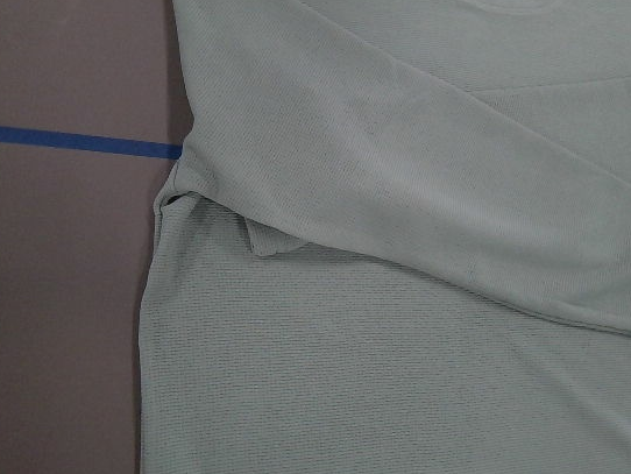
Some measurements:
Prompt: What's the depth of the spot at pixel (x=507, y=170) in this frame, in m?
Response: The spot at pixel (x=507, y=170) sits about 0.41 metres away.

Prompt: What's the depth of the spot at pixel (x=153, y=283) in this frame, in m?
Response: The spot at pixel (x=153, y=283) sits about 0.33 metres away.

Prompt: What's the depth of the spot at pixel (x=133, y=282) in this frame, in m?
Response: The spot at pixel (x=133, y=282) sits about 0.33 metres away.

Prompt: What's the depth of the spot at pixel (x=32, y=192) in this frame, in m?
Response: The spot at pixel (x=32, y=192) sits about 0.33 metres away.

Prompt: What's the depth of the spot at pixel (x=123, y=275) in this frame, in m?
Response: The spot at pixel (x=123, y=275) sits about 0.33 metres away.

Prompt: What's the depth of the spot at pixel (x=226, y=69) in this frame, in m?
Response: The spot at pixel (x=226, y=69) sits about 0.38 metres away.

